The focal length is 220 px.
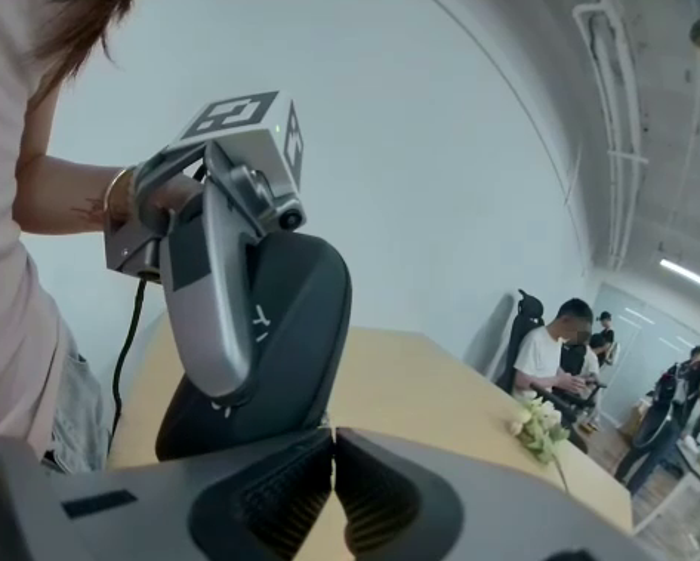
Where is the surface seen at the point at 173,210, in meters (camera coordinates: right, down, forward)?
(-0.116, -0.051, 0.125)

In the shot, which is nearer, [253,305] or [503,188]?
[253,305]

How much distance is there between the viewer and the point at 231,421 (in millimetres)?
85

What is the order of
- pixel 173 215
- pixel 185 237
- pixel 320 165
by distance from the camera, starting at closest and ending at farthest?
pixel 185 237
pixel 173 215
pixel 320 165

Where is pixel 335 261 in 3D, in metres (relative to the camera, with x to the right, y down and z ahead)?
(-0.009, -0.011, 0.131)

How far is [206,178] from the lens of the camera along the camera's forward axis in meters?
0.11

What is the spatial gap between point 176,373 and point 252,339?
369mm

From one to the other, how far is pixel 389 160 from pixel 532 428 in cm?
85.2

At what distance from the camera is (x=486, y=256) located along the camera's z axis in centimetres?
111.0

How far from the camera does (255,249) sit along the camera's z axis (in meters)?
0.13

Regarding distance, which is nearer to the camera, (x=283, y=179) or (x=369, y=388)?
(x=283, y=179)

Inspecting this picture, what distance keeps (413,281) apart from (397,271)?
10.6 cm

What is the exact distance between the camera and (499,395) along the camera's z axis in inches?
23.14

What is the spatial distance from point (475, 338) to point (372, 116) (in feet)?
4.38

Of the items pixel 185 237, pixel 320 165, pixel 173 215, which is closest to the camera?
pixel 185 237

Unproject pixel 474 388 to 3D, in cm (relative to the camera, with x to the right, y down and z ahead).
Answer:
(38.9, 32.0, 59.1)

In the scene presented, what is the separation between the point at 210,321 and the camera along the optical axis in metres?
0.09

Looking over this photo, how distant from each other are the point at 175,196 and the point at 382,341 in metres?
0.73

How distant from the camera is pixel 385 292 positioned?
0.85 m

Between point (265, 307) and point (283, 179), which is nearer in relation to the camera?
point (265, 307)

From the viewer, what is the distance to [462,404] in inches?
19.10

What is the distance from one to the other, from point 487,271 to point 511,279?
1.164 feet

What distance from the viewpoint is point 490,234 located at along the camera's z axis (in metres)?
1.08
